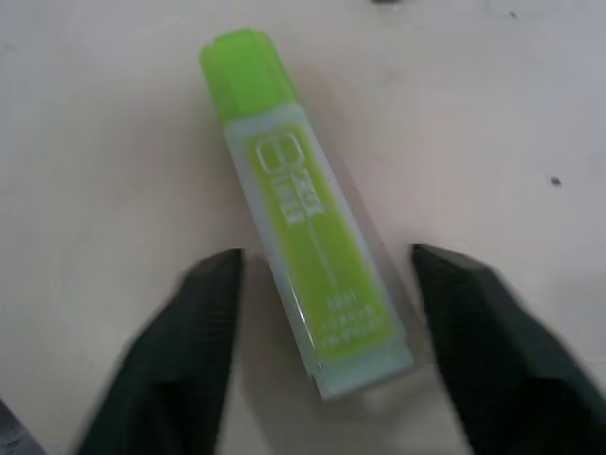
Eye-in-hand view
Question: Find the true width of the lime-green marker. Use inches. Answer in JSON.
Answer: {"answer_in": 0.9}

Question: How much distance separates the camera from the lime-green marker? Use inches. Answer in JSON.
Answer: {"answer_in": 3.7}

